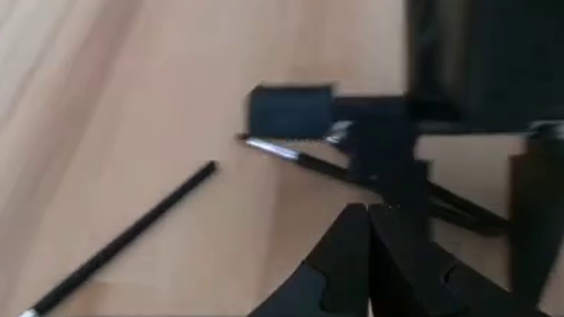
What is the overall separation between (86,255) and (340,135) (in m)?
0.141

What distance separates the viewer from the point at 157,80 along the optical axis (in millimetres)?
289

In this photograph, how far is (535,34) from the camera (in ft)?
0.380

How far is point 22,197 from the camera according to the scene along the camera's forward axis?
25.5 cm

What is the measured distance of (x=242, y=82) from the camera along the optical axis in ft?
0.927

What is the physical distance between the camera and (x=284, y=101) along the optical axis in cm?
17.0

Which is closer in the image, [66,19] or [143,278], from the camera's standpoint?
[143,278]

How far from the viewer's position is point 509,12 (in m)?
0.115

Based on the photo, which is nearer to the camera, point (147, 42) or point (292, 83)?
point (292, 83)

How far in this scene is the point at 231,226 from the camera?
0.235m

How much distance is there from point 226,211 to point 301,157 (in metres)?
0.048

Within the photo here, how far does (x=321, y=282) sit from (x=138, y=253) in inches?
7.13

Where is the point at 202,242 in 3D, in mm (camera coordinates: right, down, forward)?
(-37, 40, 232)

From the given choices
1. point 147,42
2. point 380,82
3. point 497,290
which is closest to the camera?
point 497,290

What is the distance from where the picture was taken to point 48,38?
0.316 metres

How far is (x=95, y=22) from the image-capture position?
12.64 inches

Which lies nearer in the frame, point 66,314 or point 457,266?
point 457,266

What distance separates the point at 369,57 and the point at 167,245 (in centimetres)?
15.8

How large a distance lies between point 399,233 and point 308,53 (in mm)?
219

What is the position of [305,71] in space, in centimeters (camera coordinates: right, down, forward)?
(1.5, -5.2, 28.2)

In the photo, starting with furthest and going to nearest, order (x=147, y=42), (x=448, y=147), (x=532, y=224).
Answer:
1. (x=147, y=42)
2. (x=448, y=147)
3. (x=532, y=224)

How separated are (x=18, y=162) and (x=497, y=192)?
0.254 metres

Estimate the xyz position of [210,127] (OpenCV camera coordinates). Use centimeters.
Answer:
(-3.9, -1.8, 26.7)
